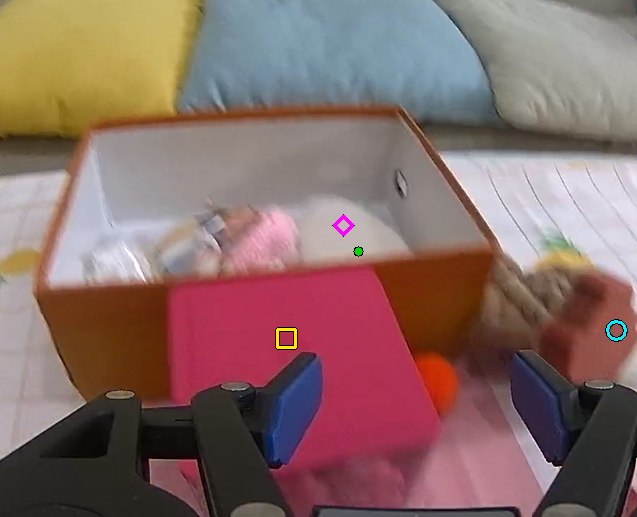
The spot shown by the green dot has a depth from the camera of 405 millimetres.
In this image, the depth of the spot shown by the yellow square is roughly 265 millimetres.
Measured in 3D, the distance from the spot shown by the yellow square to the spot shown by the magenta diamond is 183 millimetres.
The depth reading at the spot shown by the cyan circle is 310 millimetres.
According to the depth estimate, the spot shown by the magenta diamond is 432 millimetres from the camera.
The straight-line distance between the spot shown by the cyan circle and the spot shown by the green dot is 199 millimetres.
